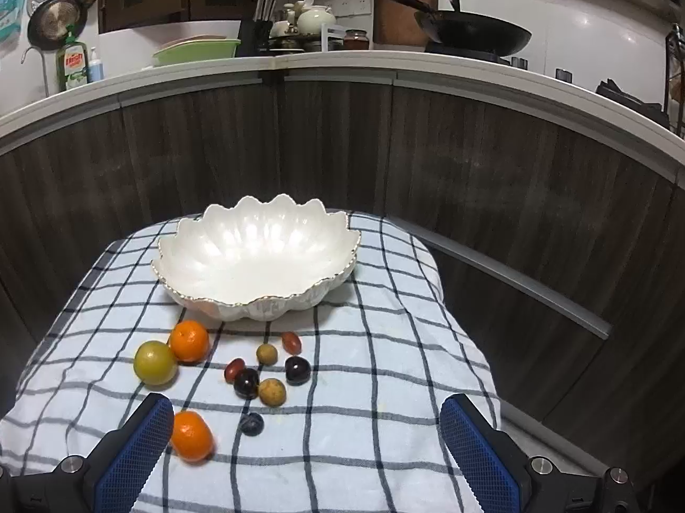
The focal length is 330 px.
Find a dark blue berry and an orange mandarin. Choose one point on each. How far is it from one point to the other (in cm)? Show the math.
Dark blue berry: pixel (252, 423), depth ≈ 27.7 cm
Orange mandarin: pixel (189, 340), depth ≈ 33.4 cm
Difference in the image plane ≈ 10.4 cm
Depth difference = 33.4 - 27.7 = 5.7 cm
Straight-line distance = sqrt(difference in the image plane^2 + depth difference^2) = sqrt(10.4^2 + 5.7^2) = 11.9 cm
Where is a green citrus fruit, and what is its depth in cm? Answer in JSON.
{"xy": [155, 363], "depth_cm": 30.0}
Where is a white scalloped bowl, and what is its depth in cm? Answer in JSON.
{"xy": [258, 257], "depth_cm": 50.8}
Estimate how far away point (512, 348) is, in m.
0.632
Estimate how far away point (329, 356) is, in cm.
35.4
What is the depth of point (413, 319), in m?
0.383
